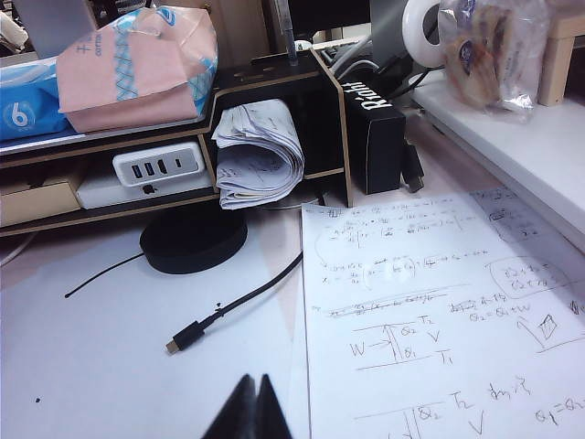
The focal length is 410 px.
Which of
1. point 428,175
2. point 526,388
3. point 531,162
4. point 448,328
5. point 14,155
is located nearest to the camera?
point 526,388

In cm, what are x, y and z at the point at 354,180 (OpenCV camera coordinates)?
(6.3, -4.2, 46.2)

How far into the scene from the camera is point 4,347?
32.1cm

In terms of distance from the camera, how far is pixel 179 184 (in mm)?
397

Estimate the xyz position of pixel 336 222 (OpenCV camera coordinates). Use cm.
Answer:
(3.8, 0.4, 39.9)

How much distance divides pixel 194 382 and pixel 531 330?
0.22 m

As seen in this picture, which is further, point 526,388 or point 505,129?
point 505,129

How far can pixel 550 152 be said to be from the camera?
34.0 centimetres

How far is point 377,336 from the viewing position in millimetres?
277

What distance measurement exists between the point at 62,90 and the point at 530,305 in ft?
1.25

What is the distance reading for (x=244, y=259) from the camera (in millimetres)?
373

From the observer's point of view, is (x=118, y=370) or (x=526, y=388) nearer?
(x=526, y=388)

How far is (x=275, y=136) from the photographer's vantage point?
1.108 ft

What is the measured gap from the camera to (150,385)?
0.27m

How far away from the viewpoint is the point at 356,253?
35.5 cm

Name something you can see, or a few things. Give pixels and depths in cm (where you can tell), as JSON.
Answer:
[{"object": "black USB cable", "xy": [190, 335]}, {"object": "handwritten sheet", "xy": [430, 320], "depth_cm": 28.2}]

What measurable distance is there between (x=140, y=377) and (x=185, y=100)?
0.21m

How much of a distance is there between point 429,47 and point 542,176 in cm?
23.0
